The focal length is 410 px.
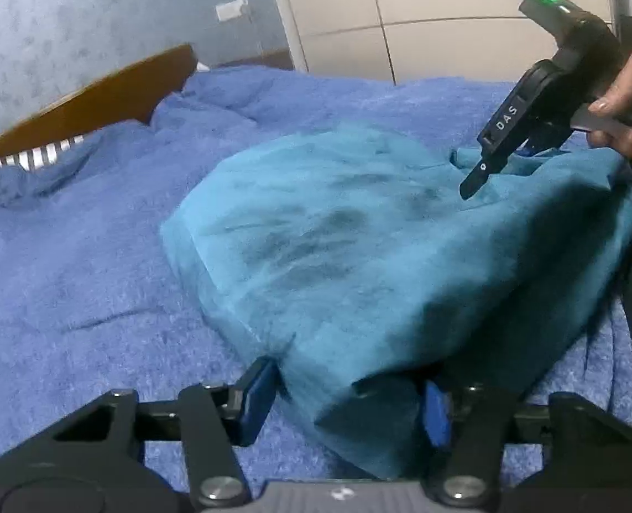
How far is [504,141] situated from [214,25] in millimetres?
2315

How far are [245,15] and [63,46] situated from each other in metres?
1.082

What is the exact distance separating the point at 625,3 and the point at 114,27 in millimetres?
2315

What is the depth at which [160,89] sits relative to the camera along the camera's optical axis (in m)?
1.999

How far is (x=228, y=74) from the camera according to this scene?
1.546 m

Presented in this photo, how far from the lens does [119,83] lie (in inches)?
74.55

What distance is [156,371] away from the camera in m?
0.354

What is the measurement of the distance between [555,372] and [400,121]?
0.494 meters

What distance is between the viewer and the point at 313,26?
6.839 feet

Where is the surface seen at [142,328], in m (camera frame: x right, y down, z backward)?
(-0.190, 0.077, -0.418)

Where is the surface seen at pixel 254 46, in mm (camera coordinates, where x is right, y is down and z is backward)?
(-381, -1252, -2216)

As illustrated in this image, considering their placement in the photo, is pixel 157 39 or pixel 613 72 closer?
pixel 613 72

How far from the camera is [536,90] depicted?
238 mm

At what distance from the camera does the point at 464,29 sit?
124.6 cm

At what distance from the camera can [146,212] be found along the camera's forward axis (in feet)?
2.262

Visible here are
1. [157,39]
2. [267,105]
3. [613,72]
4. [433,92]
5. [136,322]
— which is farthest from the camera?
[157,39]

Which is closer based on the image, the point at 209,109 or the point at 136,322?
the point at 136,322

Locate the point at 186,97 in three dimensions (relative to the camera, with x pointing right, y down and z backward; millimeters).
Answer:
(-585, -714, -1691)

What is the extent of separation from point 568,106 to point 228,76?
1533mm

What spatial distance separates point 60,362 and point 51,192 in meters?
1.522

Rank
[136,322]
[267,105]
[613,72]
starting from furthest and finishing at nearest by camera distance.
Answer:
[267,105]
[136,322]
[613,72]

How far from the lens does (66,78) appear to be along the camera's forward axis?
1.819 metres

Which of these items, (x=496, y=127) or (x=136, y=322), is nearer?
(x=496, y=127)
